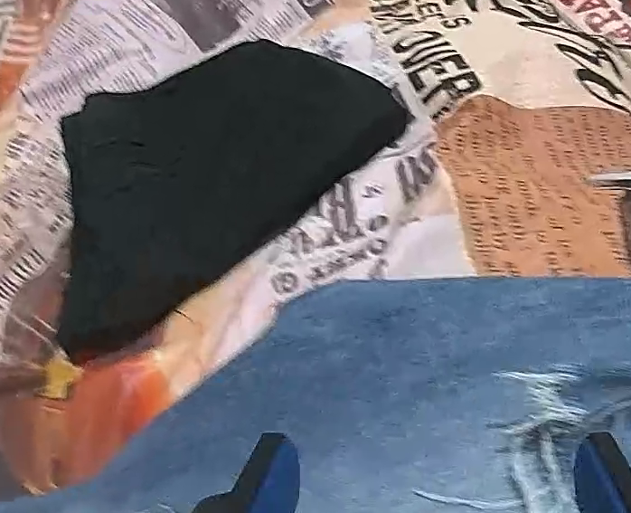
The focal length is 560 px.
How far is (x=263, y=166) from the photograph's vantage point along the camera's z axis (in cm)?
36.9

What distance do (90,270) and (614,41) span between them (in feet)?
1.578

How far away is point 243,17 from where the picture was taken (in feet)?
1.766

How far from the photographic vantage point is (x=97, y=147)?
1.343 ft

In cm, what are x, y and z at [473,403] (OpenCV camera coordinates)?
(5.6, 5.3, 19.0)

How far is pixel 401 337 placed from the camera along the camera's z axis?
0.704ft

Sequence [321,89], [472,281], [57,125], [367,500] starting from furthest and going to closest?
[57,125], [321,89], [472,281], [367,500]

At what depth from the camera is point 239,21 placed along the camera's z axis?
538 mm

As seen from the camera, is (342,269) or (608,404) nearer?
(608,404)

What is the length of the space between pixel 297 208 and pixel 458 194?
4.20 inches

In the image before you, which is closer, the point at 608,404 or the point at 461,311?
the point at 608,404

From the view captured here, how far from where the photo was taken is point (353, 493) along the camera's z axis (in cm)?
17.7

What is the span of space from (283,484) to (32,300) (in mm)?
291

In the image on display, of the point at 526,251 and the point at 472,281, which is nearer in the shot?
the point at 472,281

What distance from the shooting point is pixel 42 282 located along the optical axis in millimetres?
346

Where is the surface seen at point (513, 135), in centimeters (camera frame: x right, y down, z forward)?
(12.2, -7.9, 32.9)

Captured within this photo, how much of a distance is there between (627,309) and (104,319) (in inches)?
11.26

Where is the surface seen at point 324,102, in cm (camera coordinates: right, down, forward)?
(0.4, -10.8, 38.4)

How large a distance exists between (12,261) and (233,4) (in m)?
0.349

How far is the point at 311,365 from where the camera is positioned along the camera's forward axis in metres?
0.214

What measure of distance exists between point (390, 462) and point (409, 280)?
3.59 inches

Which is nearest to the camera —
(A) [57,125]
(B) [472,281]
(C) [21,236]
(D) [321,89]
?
(B) [472,281]

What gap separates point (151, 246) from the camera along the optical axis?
0.342 m
